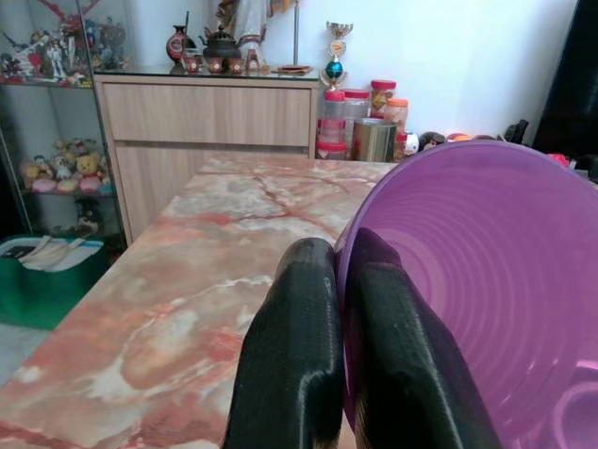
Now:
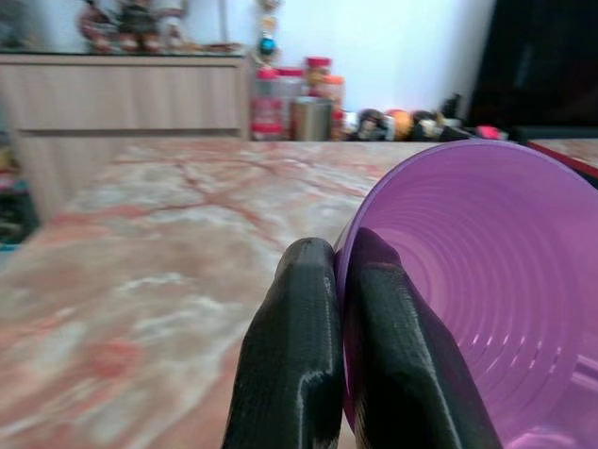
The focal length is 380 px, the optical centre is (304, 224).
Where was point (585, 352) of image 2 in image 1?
moved
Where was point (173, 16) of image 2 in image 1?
[252, 41]
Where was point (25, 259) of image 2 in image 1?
[139, 254]
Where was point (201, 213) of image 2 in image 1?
[283, 224]
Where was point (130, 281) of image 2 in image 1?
[229, 280]
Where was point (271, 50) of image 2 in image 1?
[338, 73]
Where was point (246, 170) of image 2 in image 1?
[320, 186]
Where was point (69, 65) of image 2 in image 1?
[163, 85]
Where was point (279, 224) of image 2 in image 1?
hidden
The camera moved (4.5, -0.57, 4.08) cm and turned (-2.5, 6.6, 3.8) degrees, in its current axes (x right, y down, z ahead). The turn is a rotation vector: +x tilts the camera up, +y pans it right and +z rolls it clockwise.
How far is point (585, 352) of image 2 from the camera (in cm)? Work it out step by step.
In image 1: it moved, so can't triangulate
Estimated depth ≈ 11.6 cm
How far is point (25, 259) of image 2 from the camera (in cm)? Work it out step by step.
In image 1: (139, 254)
Lens distortion: small
With the camera's turn undone = (139, 254) rotated by (2.5, -6.6, -3.8) degrees = (87, 252)
Parallax in x = 87 − 25 = 62 px
Pixels from centre = 87 − 304 = -217 px
Depth = (focal length × move right − pixels from centre × move ahead) / parallax = (380 × 4.5 − (-217) × 4.08) / 62 = (1710 − (-885.36)) / 62 = 2595.36 / 62 = 41.9 cm
